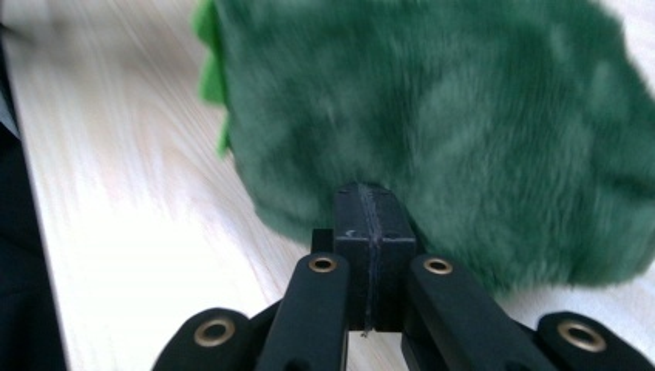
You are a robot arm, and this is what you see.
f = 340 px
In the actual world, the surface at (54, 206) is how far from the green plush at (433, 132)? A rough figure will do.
Approx. 0.18 meters.
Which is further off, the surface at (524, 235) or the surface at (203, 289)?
The surface at (203, 289).
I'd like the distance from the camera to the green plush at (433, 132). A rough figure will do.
Approx. 0.10 meters.
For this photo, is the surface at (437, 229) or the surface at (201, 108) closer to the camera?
The surface at (437, 229).
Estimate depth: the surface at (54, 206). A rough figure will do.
Approx. 0.17 meters.
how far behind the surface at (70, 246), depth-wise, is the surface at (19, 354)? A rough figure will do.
Approx. 0.04 meters.
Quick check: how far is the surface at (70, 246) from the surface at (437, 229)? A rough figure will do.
Approx. 0.17 meters.
